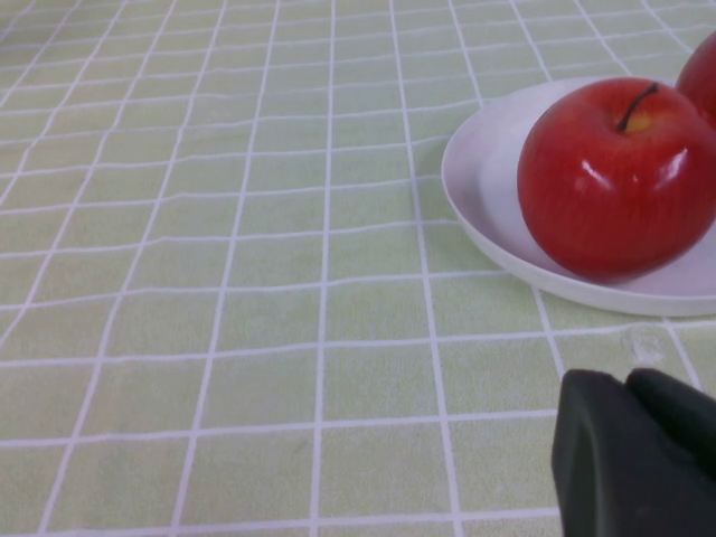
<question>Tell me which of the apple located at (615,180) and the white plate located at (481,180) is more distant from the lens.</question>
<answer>The white plate.</answer>
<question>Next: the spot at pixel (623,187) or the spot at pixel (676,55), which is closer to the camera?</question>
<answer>The spot at pixel (623,187).</answer>
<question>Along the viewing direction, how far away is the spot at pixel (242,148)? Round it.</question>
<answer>Roughly 0.42 meters.</answer>
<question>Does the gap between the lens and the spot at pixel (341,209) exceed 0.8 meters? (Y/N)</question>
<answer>N.</answer>
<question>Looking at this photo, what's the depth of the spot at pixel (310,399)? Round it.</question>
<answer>Roughly 0.27 meters.</answer>
